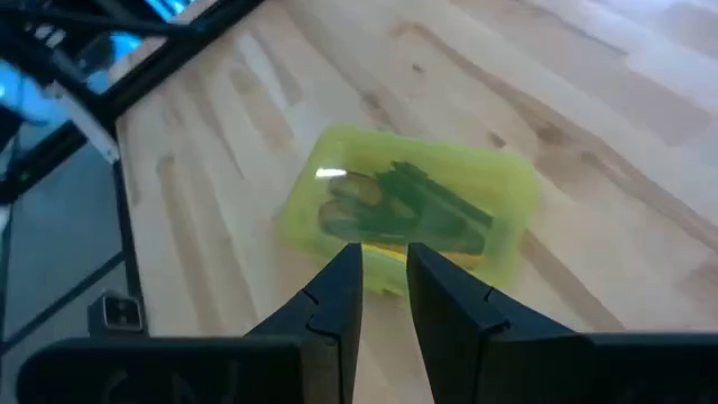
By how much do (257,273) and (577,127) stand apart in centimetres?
35.8

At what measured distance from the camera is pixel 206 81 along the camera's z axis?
0.61 m

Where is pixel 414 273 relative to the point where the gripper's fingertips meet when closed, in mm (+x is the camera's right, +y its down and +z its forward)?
(4, 0, -14)

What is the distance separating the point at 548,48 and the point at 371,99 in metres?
0.20

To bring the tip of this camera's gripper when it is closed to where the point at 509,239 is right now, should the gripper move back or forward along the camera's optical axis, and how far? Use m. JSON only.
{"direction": "forward", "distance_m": 0.212}

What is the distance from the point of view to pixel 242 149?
0.51 metres

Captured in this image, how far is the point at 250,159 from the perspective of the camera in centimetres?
48.9

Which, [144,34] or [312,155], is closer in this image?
[312,155]

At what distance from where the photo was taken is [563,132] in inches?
13.55

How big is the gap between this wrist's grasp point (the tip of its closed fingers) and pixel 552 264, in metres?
0.24

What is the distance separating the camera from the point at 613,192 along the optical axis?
12.07 inches

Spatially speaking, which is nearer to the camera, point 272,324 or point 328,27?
point 272,324

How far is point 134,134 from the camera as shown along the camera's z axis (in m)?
0.63

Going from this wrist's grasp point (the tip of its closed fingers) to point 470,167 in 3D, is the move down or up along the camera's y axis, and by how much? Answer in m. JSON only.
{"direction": "up", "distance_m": 0.053}

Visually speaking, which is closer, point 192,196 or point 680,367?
point 680,367

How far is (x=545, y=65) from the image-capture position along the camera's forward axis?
0.38m

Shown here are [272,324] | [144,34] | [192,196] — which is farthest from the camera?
[144,34]

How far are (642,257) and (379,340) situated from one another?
221 mm

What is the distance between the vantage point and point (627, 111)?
0.33m

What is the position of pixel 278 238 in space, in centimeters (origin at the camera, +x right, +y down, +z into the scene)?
(-9.1, 4.1, 41.7)

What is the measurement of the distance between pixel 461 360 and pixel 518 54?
1.368 ft

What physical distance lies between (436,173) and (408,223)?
0.06 metres

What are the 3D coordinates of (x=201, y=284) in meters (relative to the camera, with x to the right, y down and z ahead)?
(-0.186, 0.097, 0.432)

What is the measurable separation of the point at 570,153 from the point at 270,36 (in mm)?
486

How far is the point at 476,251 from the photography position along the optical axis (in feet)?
1.07

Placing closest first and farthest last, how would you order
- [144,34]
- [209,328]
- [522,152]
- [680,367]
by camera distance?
[680,367]
[522,152]
[209,328]
[144,34]

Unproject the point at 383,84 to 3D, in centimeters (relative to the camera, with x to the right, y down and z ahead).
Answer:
(3.1, -14.8, 45.9)
